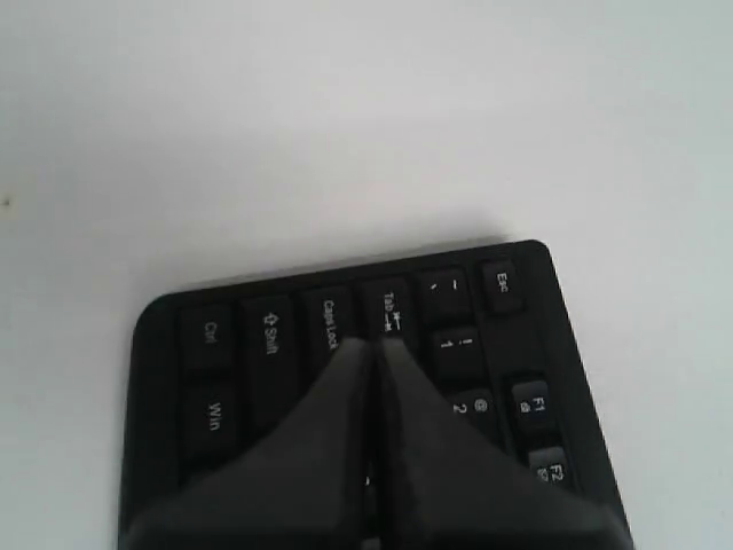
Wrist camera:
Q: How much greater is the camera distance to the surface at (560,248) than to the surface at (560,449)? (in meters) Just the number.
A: 0.044
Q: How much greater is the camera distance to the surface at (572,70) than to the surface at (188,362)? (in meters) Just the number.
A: 0.066
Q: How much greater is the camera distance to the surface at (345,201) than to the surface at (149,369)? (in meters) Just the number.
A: 0.037
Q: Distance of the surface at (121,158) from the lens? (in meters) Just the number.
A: 0.213
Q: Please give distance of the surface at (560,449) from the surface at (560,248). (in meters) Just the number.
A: 0.076
